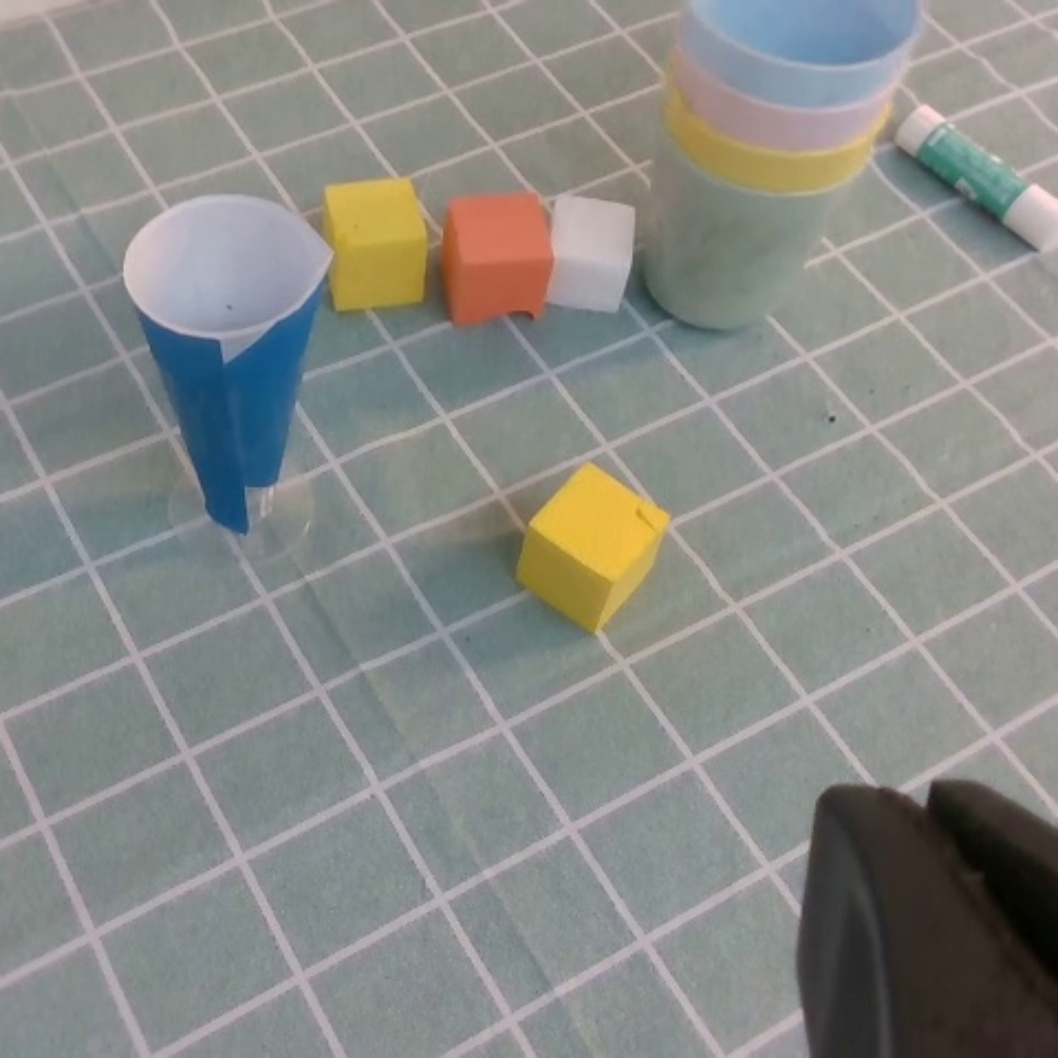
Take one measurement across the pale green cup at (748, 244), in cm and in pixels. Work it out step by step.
Real size ≈ 6.2 cm
Edges: (649, 221), (808, 259)
Size in the image = √((808 − 649)² + (259 − 221)²) = 163 px
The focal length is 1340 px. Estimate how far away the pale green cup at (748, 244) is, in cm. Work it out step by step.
Depth = focal length × real size / size in the image = 1340 × 6.2 / 163 = 51.0 cm
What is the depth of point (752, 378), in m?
0.54
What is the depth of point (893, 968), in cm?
8.6
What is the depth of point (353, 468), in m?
0.50
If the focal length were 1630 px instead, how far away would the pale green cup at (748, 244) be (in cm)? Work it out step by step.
Depth = focal length × real size / size in the image = 1630 × 6.2 / 163 = 62.0 cm
